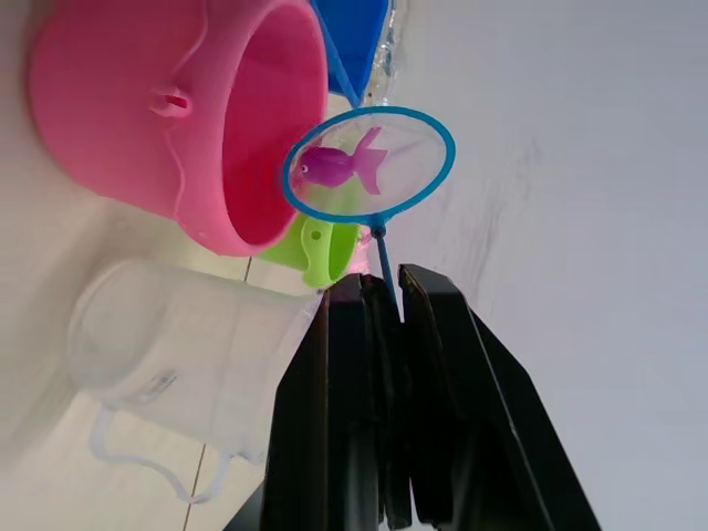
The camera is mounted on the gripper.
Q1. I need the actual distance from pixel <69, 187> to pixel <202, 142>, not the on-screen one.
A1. 10.2 cm

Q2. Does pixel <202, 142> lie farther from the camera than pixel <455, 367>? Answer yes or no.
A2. Yes

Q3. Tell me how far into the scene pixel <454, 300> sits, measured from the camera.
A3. 7.2 cm

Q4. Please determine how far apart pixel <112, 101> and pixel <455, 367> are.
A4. 16.1 cm

